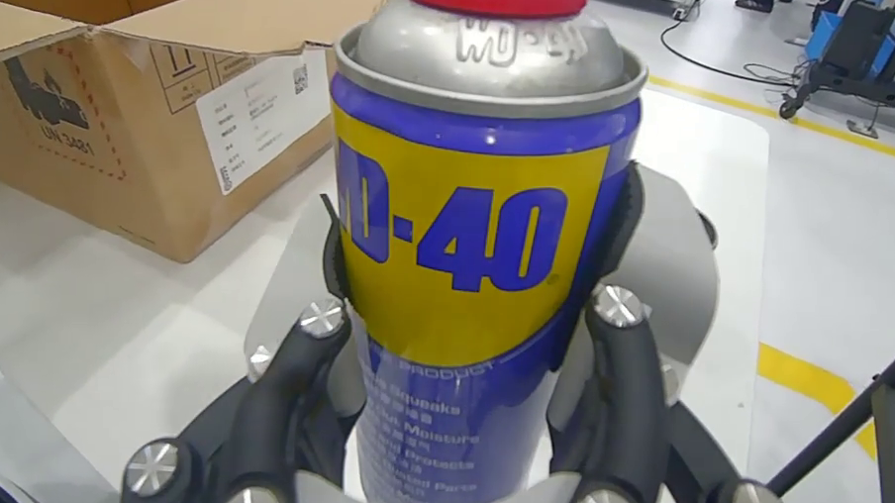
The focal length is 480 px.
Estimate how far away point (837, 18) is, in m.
2.613
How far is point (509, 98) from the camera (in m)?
0.075
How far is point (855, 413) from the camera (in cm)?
54.0
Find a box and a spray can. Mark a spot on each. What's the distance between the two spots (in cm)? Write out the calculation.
Box: pixel (131, 59), depth ≈ 23.6 cm
Spray can: pixel (487, 107), depth ≈ 7.5 cm
Gap in the image plane ≈ 17.3 cm
Depth gap = 23.6 - 7.5 = 16.1 cm
Distance = √(gap in the image plane² + depth gap²) = √(17.3² + 16.1²) = 23.6 cm
